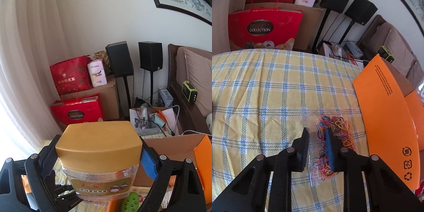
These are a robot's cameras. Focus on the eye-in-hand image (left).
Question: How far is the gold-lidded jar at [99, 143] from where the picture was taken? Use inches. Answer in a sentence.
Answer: In this image, the depth of the gold-lidded jar at [99, 143] is roughly 3.4 inches.

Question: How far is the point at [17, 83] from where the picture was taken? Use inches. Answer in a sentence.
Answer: In this image, the depth of the point at [17, 83] is roughly 13.0 inches.

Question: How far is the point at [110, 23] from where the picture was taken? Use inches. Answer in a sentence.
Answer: In this image, the depth of the point at [110, 23] is roughly 25.8 inches.

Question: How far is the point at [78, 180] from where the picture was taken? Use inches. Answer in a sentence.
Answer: In this image, the depth of the point at [78, 180] is roughly 3.2 inches.

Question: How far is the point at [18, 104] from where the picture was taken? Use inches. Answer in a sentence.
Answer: In this image, the depth of the point at [18, 104] is roughly 13.0 inches.

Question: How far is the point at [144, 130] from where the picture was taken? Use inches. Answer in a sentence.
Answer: In this image, the depth of the point at [144, 130] is roughly 20.6 inches.

